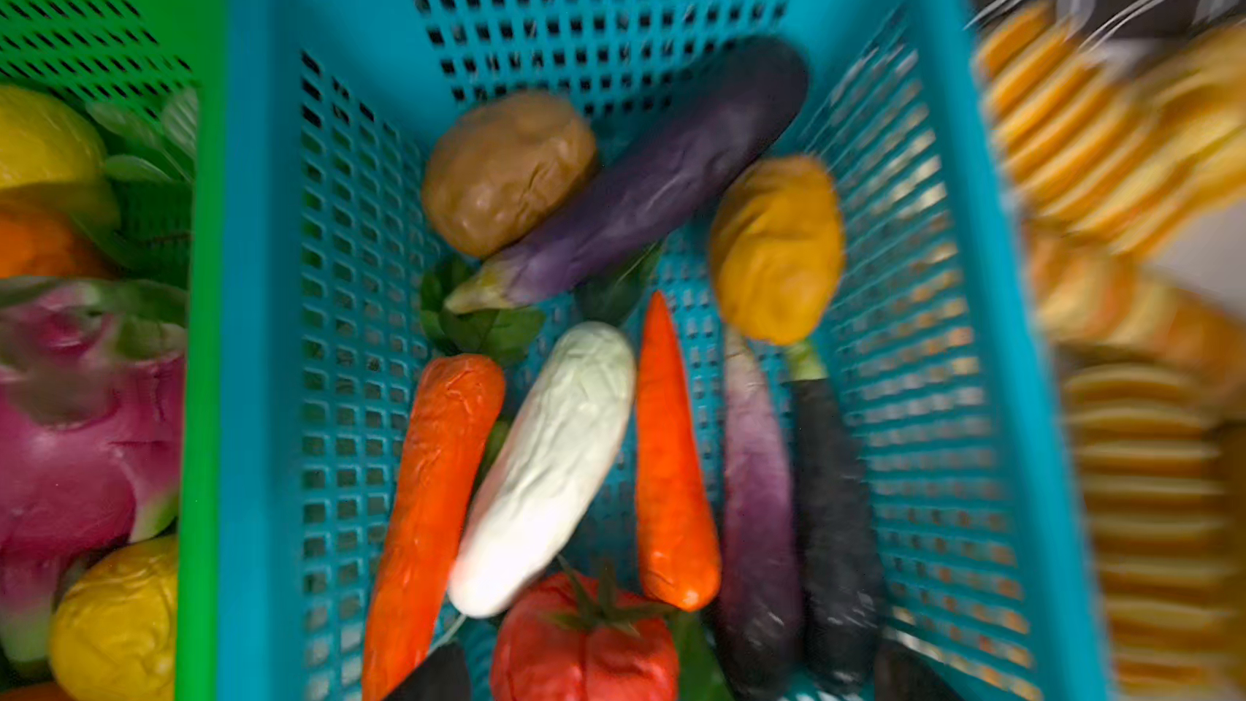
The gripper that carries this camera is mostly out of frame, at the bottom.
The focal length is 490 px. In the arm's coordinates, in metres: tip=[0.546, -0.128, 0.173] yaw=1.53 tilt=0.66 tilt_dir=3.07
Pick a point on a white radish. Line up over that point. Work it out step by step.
White radish: pixel (546, 470)
Going straight down, the gripper lands at: (663, 576)
Gap right in the picture ≈ -0.049 m
Gap up in the picture ≈ 0.043 m
Picture right, in the arm's axes = (cos(yaw), sin(yaw)) = (cos(1.53), sin(1.53)) = (0.041, 0.999)
Picture up, in the arm's axes = (-sin(yaw), cos(yaw)) = (-0.999, 0.041)
Move = gap right · picture right + gap up · picture up = -0.049 · (0.041, 0.999) + 0.043 · (-0.999, 0.041) = (-0.045, -0.047) m
New position = tip + move = (0.546, -0.128) + (-0.045, -0.047) = (0.501, -0.175) m
Distance to move = √((-0.045)² + (-0.047)²) = 0.065 m
Lined up to begin with (within 0.02 m)? 0.065 ≥ 0.02, so no
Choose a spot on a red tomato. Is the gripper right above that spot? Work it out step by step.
Red tomato: pixel (585, 696)
Going straight down, the gripper lands at: (663, 576)
Gap right in the picture ≈ -0.028 m
Gap up in the picture ≈ -0.033 m
Picture right, in the arm's axes = (cos(yaw), sin(yaw)) = (cos(1.53), sin(1.53)) = (0.041, 0.999)
Picture up, in the arm's axes = (-sin(yaw), cos(yaw)) = (-0.999, 0.041)
Move = gap right · picture right + gap up · picture up = -0.028 · (0.041, 0.999) + (-0.033) · (-0.999, 0.041) = (0.032, -0.029) m
New position = tip + move = (0.546, -0.128) + (0.032, -0.029) = (0.578, -0.157) m
Distance to move = √(0.032² + (-0.029)²) = 0.043 m
Lined up (within 0.02 m)? 0.043 ≥ 0.02, so no
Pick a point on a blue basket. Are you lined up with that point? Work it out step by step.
Blue basket: pixel (265, 364)
Going straight down, the gripper lands at: (663, 576)
Gap right in the picture ≈ -0.126 m
Gap up in the picture ≈ 0.071 m
Picture right, in the arm's axes = (cos(yaw), sin(yaw)) = (cos(1.53), sin(1.53)) = (0.041, 0.999)
Picture up, in the arm's axes = (-sin(yaw), cos(yaw)) = (-0.999, 0.041)
Move = gap right · picture right + gap up · picture up = -0.126 · (0.041, 0.999) + 0.071 · (-0.999, 0.041) = (-0.076, -0.123) m
New position = tip + move = (0.546, -0.128) + (-0.076, -0.123) = (0.470, -0.251) m
Distance to move = √((-0.076)² + (-0.123)²) = 0.145 m
Lined up (within 0.02 m)? 0.145 ≥ 0.02, so no
